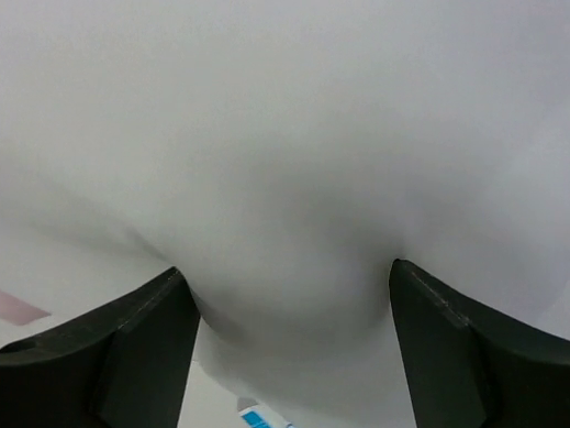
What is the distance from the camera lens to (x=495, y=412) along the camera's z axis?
0.070m

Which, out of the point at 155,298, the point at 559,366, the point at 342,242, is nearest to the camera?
the point at 559,366

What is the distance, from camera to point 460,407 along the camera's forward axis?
0.086 m

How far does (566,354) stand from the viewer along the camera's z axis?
0.219 feet

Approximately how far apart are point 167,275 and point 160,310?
1.8cm

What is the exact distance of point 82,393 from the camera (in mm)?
70

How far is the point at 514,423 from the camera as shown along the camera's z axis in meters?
0.064

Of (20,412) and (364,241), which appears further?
(364,241)

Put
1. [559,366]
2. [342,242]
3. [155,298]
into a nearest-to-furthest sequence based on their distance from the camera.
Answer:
[559,366]
[155,298]
[342,242]

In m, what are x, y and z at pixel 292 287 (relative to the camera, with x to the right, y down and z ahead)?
(0.003, 0.026, 0.154)

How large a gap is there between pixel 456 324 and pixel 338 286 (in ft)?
0.229

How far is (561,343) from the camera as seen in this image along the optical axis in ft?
0.249

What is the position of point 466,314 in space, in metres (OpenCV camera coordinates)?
(0.039, 0.022, 0.093)

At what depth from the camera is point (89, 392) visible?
7.2 centimetres

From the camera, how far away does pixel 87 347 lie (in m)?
0.074

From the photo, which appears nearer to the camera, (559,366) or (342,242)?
(559,366)

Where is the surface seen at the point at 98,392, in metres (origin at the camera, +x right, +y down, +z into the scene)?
(-0.032, 0.031, 0.075)

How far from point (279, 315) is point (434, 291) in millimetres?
66

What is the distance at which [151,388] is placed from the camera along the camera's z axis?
0.100 meters

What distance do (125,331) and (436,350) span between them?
0.225 feet

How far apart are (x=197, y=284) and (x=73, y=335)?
72 mm

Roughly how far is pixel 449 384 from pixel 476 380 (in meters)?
0.015
